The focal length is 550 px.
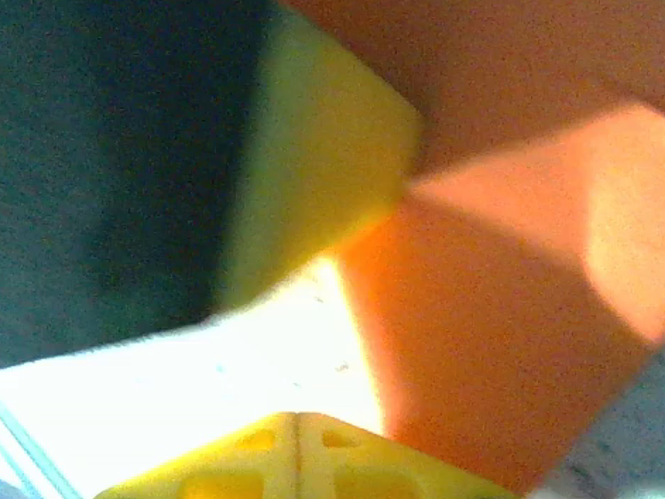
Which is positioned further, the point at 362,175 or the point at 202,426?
the point at 202,426

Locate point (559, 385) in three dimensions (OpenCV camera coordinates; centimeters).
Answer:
(3.4, 2.0, 8.7)

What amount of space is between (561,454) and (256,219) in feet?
0.209

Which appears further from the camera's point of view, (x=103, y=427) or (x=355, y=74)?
(x=103, y=427)

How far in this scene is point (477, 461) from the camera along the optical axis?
98 mm

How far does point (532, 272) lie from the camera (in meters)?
0.085

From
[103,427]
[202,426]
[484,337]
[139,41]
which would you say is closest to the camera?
[139,41]

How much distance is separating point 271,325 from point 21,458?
15.1 centimetres

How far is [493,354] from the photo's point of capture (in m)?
0.091

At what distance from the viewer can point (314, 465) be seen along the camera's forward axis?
72mm

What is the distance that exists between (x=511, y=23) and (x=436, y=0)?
0.012 m

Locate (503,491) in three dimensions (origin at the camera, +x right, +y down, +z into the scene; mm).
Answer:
(20, 29, 67)

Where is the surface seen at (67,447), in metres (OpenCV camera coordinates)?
(-0.089, 0.066, 0.180)

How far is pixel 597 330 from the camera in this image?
82 mm

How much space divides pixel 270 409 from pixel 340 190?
69mm

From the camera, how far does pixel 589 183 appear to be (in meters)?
0.077

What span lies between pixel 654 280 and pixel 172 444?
0.120 metres

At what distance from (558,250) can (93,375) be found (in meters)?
0.134

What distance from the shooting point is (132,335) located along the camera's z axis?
0.200 feet

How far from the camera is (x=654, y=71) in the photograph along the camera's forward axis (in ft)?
0.230

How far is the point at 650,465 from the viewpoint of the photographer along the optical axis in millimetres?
83

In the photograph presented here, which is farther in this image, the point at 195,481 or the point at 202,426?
the point at 202,426

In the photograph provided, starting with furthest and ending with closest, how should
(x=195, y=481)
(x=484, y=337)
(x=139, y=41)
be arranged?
(x=484, y=337), (x=195, y=481), (x=139, y=41)
